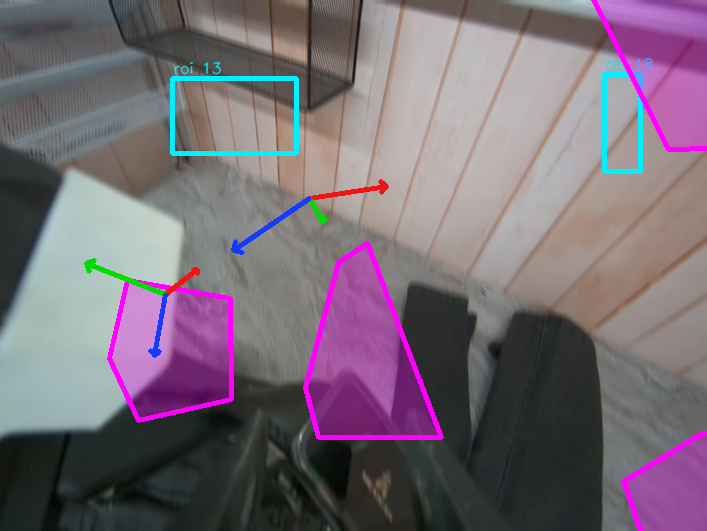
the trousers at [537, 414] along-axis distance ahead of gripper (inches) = 7.5
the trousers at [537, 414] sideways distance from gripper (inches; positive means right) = 9.6
